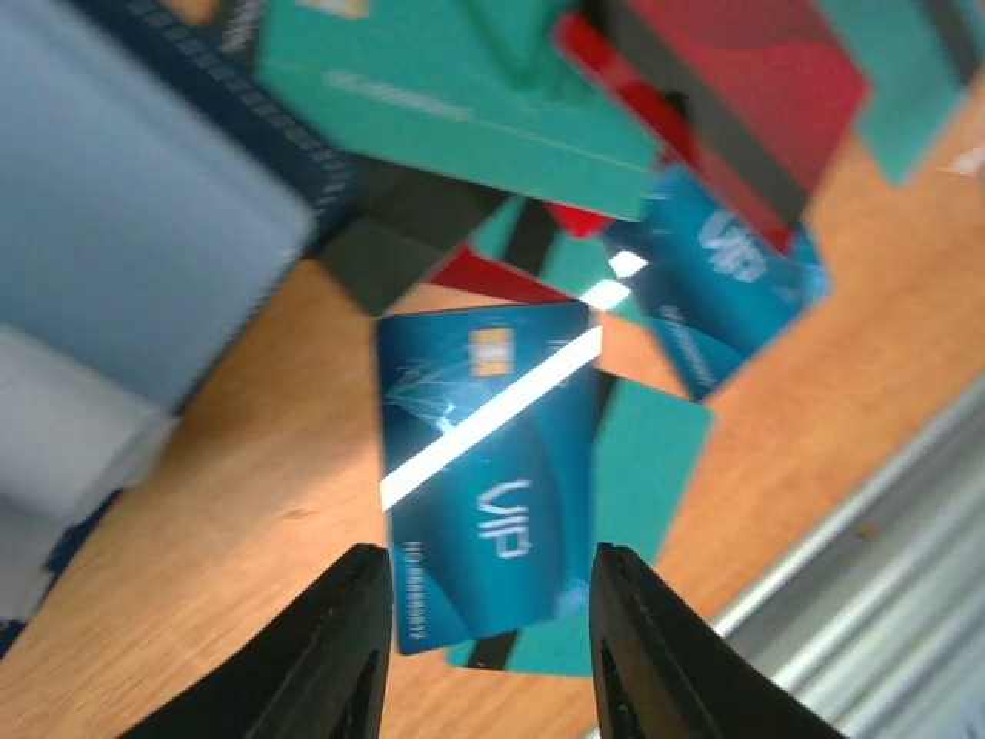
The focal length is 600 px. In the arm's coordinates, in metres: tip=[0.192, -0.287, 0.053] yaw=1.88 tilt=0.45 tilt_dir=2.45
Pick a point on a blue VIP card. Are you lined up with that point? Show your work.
Blue VIP card: at (487, 388)
Spot straight below the gripper: (415, 468)
Offset right in the image ≈ 0.017 m
Offset up in the image ≈ 0.018 m
Image right, in the arm's axes = (cos(yaw), sin(yaw)) = (cos(1.88), sin(1.88)) = (-0.304, 0.953)
Image up, in the arm's axes = (-sin(yaw), cos(yaw)) = (-0.953, -0.304)
Move = offset right × image right + offset up × image up = 0.017 × (-0.304, 0.953) + 0.018 × (-0.953, -0.304) = (-0.022, 0.011) m
Goal = tip + move = (0.192, -0.287) + (-0.022, 0.011) = (0.170, -0.276) m
Length of the move = √((-0.022)² + 0.011²) = 0.025 m
Lined up (within 0.02 m)? 0.025 ≥ 0.02, so no
